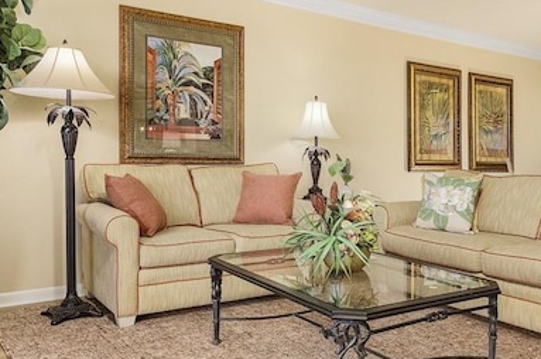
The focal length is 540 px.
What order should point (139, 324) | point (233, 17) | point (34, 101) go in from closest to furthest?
1. point (139, 324)
2. point (34, 101)
3. point (233, 17)

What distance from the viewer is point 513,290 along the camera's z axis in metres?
2.87

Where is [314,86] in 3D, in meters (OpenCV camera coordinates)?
(0.41, -0.86, 4.97)

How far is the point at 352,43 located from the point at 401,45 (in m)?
0.68

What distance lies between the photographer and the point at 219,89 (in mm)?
4493

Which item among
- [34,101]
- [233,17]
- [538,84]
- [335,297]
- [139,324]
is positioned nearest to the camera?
[335,297]

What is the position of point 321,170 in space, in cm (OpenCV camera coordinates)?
(48, -9, 496)

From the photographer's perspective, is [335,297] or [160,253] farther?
[160,253]

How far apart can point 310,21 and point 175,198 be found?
211cm

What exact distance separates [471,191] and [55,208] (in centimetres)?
287

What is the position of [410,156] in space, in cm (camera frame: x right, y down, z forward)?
(149, -25, 559)

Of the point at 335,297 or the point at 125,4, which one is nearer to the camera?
the point at 335,297

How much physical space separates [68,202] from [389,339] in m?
2.08

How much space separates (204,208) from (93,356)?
150 cm

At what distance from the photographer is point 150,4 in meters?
4.19

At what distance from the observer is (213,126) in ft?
14.7

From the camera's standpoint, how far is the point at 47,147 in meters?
3.89

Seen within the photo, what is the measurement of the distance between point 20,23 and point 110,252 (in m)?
1.57

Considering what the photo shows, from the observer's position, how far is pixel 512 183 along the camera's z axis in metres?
3.70

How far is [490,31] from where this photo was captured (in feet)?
19.2

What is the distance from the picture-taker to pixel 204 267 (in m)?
3.43

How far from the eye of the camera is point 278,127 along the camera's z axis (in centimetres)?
479

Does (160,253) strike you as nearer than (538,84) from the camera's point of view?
Yes
